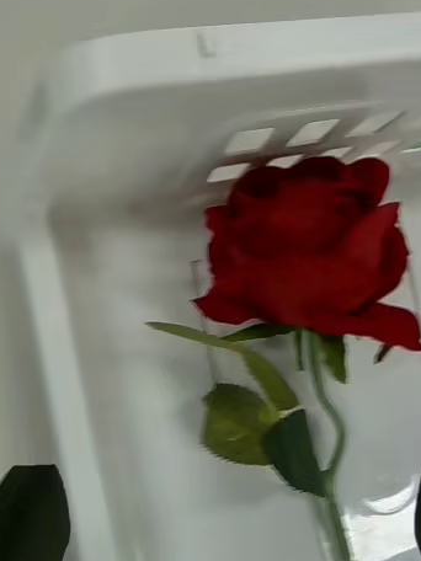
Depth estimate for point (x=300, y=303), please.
178 millimeters
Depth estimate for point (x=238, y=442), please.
214 millimeters
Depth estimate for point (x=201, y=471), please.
230 millimeters
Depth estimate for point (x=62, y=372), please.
187 millimeters
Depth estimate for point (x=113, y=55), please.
116 millimeters
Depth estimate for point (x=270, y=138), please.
172 millimeters
